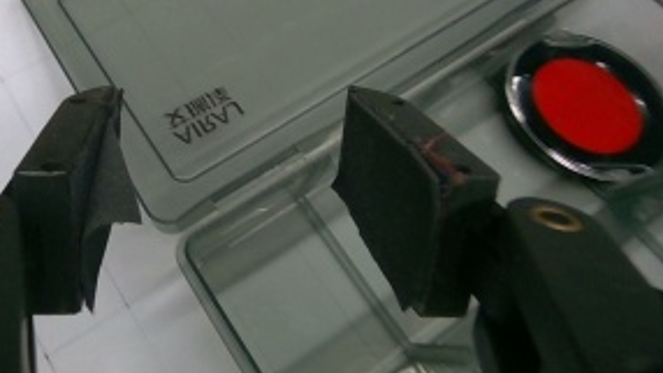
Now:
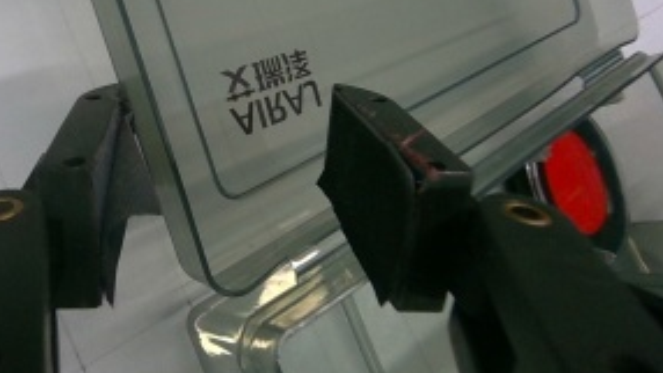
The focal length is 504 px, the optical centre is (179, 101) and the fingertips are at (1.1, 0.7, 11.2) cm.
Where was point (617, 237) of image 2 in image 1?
[657, 150]
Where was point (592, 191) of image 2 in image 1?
[611, 109]
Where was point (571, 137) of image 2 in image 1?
[567, 61]
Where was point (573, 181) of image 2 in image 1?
[579, 103]
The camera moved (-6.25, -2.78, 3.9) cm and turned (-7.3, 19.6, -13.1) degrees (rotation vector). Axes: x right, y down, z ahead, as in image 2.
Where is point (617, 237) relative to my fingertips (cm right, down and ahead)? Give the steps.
In image 1: (657, 150)
Lens distortion: small
Without the rotation = (657, 150) rotated by (7.3, -19.6, 13.1) degrees = (389, 149)
Shift in x = 389 − 617 = -228 px
Pixels from centre = 389 − 179 = 210 px
Depth = (focal length × move right − pixels from centre × move ahead) ÷ shift = (504 × (-6.25) − 210 × 3.9) ÷ (-228) = (-3150 − 819) ÷ (-228) = -3969 ÷ (-228) = 17.4 cm
Right of the camera ≈ 15.3 cm
Down from the camera ≈ 4.8 cm
From the fingertips = (right, down, depth) − fingertips = (15.3, 4.8, 17.4) − (1.1, 0.7, 11.2) = (14.2, 4.1, 6.2) cm
Would the fingertips close on that exact spot? no
